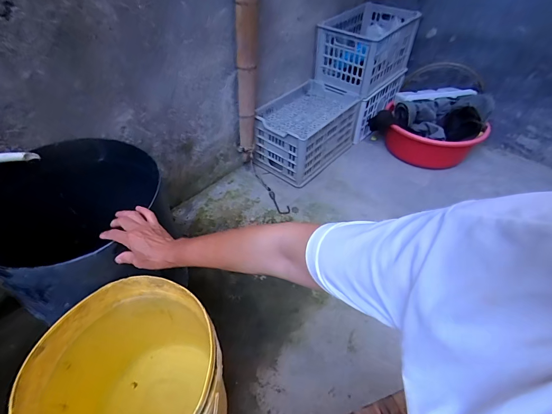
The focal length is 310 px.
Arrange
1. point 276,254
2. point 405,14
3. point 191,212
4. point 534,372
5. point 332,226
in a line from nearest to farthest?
point 534,372, point 332,226, point 276,254, point 191,212, point 405,14

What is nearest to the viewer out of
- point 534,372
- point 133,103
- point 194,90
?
point 534,372

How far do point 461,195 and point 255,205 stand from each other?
3.228ft

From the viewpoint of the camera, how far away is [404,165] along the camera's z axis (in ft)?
4.830

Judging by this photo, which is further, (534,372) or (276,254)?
(276,254)

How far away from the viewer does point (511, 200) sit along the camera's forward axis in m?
0.201

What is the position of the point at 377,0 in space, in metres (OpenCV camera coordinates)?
(0.480, -0.979, 1.466)

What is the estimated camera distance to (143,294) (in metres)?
0.621

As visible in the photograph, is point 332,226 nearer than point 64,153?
Yes

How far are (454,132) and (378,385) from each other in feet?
3.524

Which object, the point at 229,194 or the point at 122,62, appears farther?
the point at 229,194

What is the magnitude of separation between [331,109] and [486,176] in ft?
2.686

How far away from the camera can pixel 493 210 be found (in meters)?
0.201

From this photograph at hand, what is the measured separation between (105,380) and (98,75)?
69.8cm

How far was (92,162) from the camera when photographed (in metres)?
0.756

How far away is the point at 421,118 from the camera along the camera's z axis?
1.360m

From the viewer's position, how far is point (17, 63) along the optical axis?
644mm

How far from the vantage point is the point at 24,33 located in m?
0.629

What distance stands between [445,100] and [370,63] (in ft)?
1.210

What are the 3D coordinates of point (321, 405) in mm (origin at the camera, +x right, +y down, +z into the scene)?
(113, 498, 775)

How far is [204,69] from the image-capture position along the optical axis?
991 millimetres

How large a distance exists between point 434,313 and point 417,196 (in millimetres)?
1359

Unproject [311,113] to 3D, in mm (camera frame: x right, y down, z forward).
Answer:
(156, -415, 1369)
